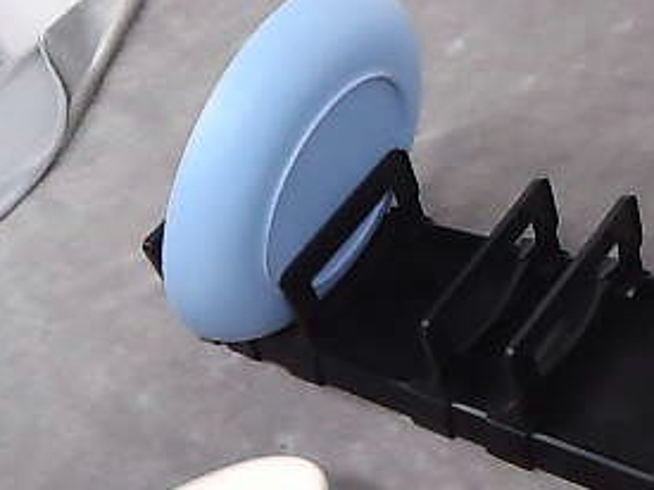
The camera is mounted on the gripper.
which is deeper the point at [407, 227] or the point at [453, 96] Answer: the point at [453, 96]
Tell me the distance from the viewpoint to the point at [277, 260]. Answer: 20.7 in
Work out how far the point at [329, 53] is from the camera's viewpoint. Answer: 19.2 in
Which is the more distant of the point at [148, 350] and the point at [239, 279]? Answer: the point at [148, 350]
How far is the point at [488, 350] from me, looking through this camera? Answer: 20.7 in
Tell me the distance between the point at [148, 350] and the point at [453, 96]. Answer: 10.6 in
